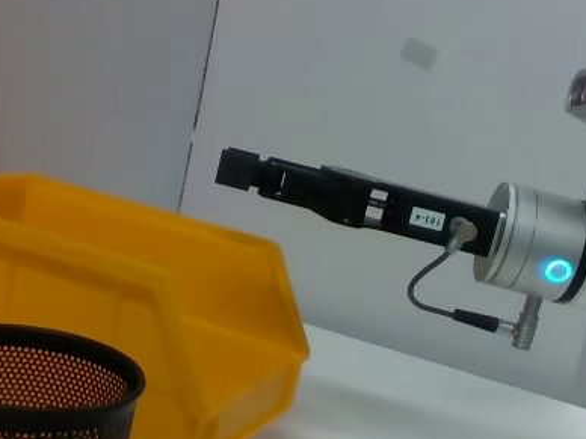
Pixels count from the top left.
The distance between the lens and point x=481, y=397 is 0.738 metres.
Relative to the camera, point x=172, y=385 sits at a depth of 0.436 metres.
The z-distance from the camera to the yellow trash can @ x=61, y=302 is 0.454 metres.
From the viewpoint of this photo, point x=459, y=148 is 0.826 metres away.
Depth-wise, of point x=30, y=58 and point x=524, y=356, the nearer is point x=30, y=58.
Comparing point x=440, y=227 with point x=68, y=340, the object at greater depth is point x=440, y=227.
